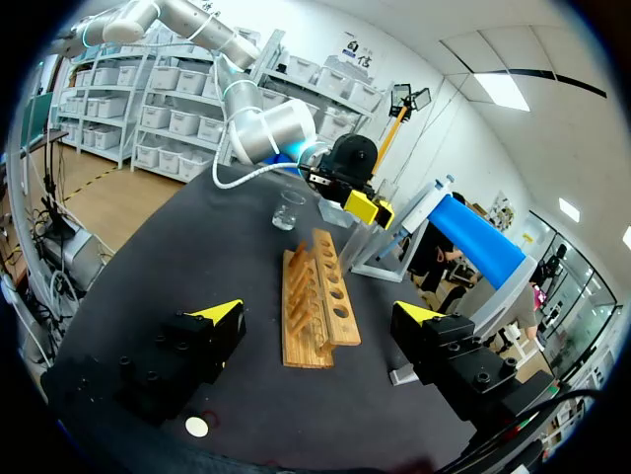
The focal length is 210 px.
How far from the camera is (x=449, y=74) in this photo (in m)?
1.764

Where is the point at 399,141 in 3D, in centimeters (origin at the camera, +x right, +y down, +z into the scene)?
(102.8, -114.6, 236.9)

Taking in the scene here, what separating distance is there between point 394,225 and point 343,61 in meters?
2.373

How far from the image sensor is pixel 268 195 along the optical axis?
66.4cm

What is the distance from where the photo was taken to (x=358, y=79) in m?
1.939

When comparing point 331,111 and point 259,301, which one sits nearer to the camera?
point 259,301

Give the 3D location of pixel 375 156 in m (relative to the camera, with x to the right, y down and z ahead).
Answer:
(0.086, -0.116, 0.303)

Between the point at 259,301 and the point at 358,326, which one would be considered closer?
the point at 259,301

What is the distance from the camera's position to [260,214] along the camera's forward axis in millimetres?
534

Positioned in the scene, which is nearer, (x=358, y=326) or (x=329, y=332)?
(x=329, y=332)

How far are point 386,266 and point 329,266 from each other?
32.7 centimetres

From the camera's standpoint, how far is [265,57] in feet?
4.306

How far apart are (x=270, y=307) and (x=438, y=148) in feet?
10.097

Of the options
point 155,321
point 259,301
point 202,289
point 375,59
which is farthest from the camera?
point 375,59

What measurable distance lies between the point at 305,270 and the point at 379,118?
2439mm

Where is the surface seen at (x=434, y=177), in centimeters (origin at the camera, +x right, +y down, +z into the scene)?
(169.5, -79.4, 268.4)

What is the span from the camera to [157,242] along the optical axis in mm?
290

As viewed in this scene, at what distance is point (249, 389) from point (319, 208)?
618 mm

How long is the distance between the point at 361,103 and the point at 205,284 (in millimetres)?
1956

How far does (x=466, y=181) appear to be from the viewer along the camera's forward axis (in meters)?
2.771

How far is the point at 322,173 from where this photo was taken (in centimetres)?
29.0

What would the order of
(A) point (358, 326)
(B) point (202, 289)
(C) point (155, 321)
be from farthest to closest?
1. (A) point (358, 326)
2. (B) point (202, 289)
3. (C) point (155, 321)

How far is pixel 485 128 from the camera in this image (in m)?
2.302
